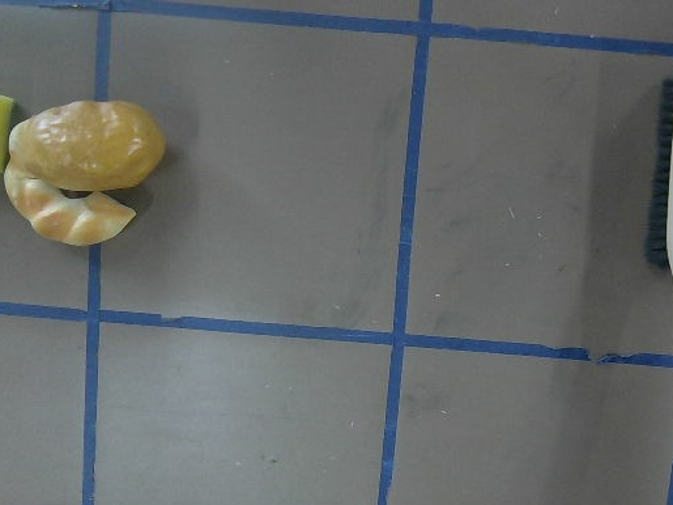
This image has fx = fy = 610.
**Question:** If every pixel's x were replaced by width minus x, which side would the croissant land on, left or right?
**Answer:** right

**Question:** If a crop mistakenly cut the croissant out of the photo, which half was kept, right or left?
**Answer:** right

